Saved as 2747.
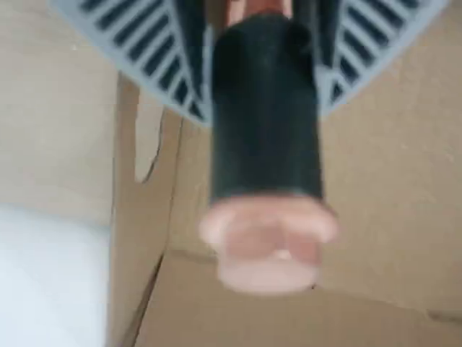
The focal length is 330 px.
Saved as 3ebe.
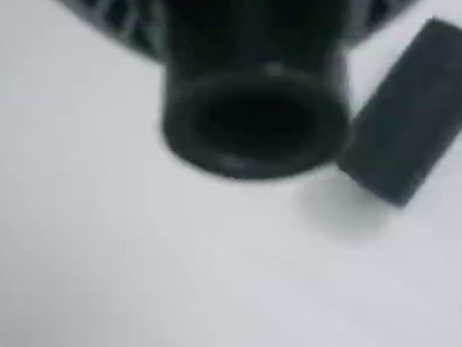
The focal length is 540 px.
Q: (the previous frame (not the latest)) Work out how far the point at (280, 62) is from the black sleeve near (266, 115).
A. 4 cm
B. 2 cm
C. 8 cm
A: B.
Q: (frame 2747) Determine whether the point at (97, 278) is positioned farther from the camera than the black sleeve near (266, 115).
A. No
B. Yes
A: B.
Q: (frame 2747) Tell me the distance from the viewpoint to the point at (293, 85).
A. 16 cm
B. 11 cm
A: B.
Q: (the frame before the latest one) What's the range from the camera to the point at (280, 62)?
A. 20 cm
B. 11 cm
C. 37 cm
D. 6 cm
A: B.
